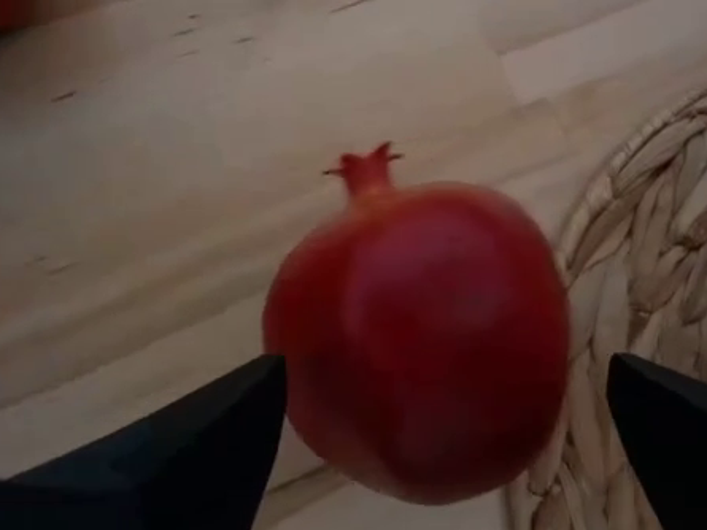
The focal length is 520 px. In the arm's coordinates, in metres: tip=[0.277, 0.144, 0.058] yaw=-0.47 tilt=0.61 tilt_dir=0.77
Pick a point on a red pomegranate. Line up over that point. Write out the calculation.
Red pomegranate: at (420, 334)
Spot straight below the gripper: (456, 377)
Offset right in the picture ≈ -0.010 m
Offset up in the picture ≈ 0.007 m
Picture right, in the arm's axes = (cos(yaw), sin(yaw)) = (cos(-0.47), sin(-0.47)) = (0.892, -0.453)
Picture up, in the arm's axes = (-sin(yaw), cos(yaw)) = (0.453, 0.892)
Move = offset right × picture right + offset up × picture up = -0.010 × (0.892, -0.453) + 0.007 × (0.453, 0.892) = (-0.006, 0.011) m
Goal = tip + move = (0.277, 0.144) + (-0.006, 0.011) = (0.271, 0.155) m
Length of the move = √((-0.006)² + 0.011²) = 0.013 m
Already lined up (within 0.02 m)? 0.013 < 0.02, so yes
